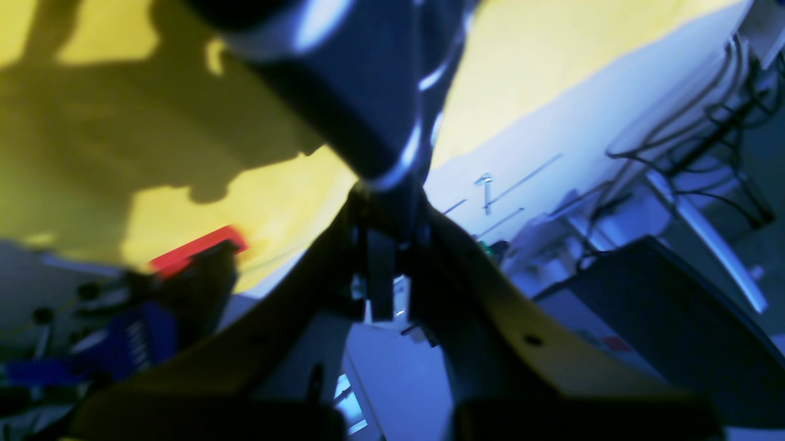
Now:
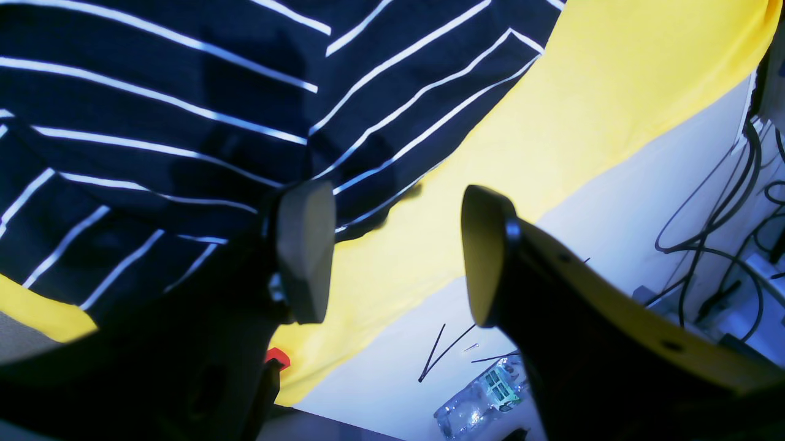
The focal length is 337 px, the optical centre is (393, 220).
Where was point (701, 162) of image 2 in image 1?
[692, 66]
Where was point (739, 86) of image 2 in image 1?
out of view
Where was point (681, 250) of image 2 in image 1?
[624, 157]
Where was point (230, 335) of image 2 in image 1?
on the gripper
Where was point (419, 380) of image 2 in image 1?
hidden
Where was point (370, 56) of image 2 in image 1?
out of view
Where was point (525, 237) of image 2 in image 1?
on the gripper
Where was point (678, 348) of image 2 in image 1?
on the gripper
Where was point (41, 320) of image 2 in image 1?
out of view
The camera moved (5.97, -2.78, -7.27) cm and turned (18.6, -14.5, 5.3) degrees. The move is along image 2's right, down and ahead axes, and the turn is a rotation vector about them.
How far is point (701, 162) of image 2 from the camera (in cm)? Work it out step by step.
Match in image 1: (692, 66)
Lens distortion: small
Corrected for the turn = (692, 66) rotated by (-18.6, 14.5, -5.3) degrees = (821, 125)
Parallax in x = 821 - 701 = 120 px
Pixels from centre = 821 - 393 = 428 px
Depth = (focal length * move right - pixels from centre * move ahead) / parallax = (337 * 5.97 - 428 * (-7.27)) / 120 = (2011.89 - (-3111.56)) / 120 = 5123.45 / 120 = 42.7 cm
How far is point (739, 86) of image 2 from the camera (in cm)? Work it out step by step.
Match in image 1: out of view, so can't triangulate
Depth by eye ≈ 35.6 cm
